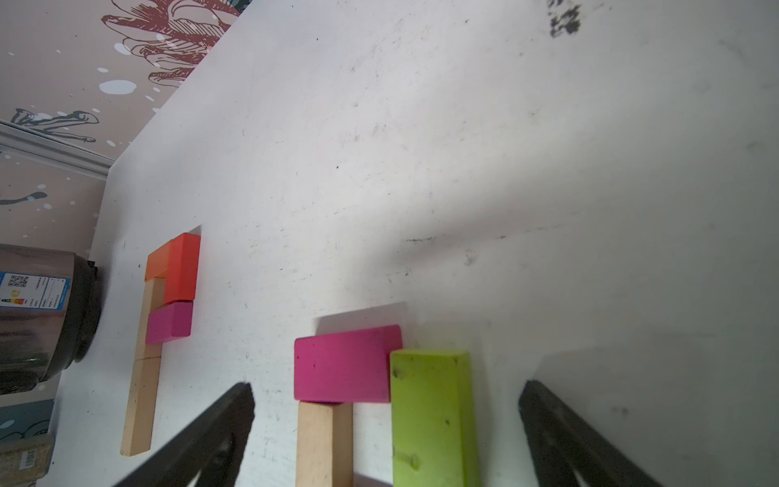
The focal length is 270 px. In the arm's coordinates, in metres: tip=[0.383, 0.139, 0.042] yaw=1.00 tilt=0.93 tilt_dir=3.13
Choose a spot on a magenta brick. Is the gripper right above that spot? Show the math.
Magenta brick: pixel (345, 364)
Where the gripper would land: (411, 388)
Gap right in the picture: about -0.035 m
Gap up in the picture: about 0.006 m
Picture right, in the arm's axes = (cos(yaw), sin(yaw)) = (cos(1.00), sin(1.00)) = (0.540, 0.841)
Picture up, in the arm's axes = (-sin(yaw), cos(yaw)) = (-0.841, 0.540)
Move = gap right * picture right + gap up * picture up = -0.035 * (0.540, 0.841) + 0.006 * (-0.841, 0.540) = (-0.024, -0.026) m
Target = tip + move = (0.383, 0.139) + (-0.024, -0.026) = (0.359, 0.113) m
Length of the move = sqrt((-0.024)^2 + (-0.026)^2) = 0.035 m
Lined up (within 0.02 m)? 0.035 >= 0.02, so no
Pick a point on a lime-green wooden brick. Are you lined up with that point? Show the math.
Lime-green wooden brick: pixel (429, 417)
Where the gripper would land: (411, 388)
Gap right in the picture: about 0.007 m
Gap up in the picture: about -0.007 m
Picture right, in the arm's axes = (cos(yaw), sin(yaw)) = (cos(1.00), sin(1.00)) = (0.540, 0.841)
Picture up, in the arm's axes = (-sin(yaw), cos(yaw)) = (-0.841, 0.540)
Move = gap right * picture right + gap up * picture up = 0.007 * (0.540, 0.841) + (-0.007) * (-0.841, 0.540) = (0.010, 0.002) m
Target = tip + move = (0.383, 0.139) + (0.010, 0.002) = (0.393, 0.141) m
Length of the move = sqrt(0.010^2 + 0.002^2) = 0.010 m
Lined up (within 0.02 m)? 0.010 < 0.02, so yes
